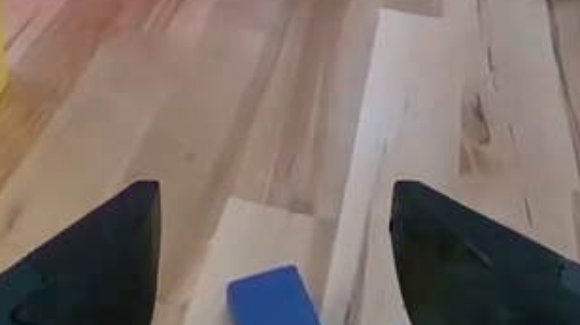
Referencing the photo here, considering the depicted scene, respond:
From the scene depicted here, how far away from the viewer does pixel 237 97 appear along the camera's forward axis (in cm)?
28.2

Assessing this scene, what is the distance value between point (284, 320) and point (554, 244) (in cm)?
11.3

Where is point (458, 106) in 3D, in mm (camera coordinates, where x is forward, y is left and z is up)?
(289, -76, 26)

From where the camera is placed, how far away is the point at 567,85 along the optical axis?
304 millimetres

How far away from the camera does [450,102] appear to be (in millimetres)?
290

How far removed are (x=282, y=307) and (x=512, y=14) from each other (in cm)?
22.2

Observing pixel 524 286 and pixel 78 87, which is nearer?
pixel 524 286

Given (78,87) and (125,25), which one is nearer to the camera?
(78,87)

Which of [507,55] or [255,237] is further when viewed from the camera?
[507,55]

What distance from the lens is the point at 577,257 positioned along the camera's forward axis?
242mm

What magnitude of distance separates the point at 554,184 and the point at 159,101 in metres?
0.172

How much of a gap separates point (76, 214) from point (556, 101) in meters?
0.221

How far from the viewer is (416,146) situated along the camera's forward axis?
27.1 cm

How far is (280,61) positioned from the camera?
30.1 centimetres

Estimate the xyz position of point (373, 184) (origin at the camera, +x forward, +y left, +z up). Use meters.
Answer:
(0.257, -0.033, -0.008)

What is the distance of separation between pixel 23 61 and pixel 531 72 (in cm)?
24.9

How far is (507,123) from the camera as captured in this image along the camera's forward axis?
284mm

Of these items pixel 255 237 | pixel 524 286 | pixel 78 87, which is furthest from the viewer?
pixel 78 87

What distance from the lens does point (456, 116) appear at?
11.23 inches

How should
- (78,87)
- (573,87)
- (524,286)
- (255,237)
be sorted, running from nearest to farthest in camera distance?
(524,286)
(255,237)
(78,87)
(573,87)

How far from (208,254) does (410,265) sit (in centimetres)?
13.8

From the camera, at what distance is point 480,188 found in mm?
260

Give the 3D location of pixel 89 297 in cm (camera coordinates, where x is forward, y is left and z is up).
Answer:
(6.6, 2.2, -1.5)
